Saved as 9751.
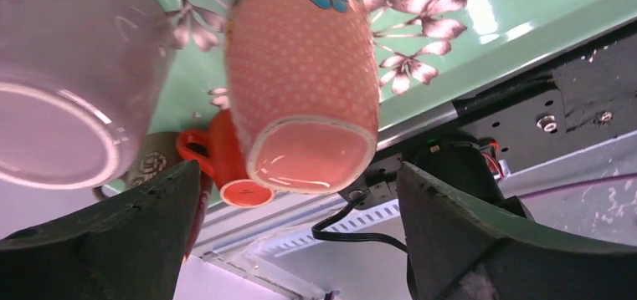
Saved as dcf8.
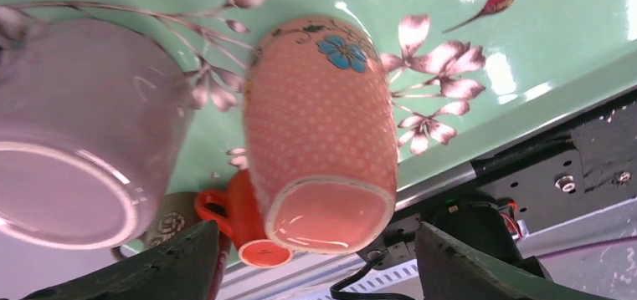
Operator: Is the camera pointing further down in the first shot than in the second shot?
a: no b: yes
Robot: b
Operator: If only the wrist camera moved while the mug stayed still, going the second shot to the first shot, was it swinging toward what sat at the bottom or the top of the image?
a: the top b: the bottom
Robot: b
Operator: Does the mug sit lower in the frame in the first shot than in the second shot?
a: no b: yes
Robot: a
